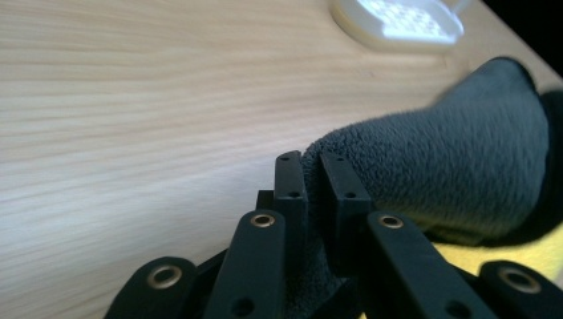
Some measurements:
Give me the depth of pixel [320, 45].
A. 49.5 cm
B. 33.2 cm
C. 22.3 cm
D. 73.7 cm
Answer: C.
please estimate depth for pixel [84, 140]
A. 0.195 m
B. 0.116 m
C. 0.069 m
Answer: B.
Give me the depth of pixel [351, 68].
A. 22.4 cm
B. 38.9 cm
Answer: A.
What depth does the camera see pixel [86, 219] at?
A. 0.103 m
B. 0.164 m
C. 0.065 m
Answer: A.
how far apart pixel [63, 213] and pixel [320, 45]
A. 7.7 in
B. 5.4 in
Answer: A.
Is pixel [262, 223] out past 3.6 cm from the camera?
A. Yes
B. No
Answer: A.
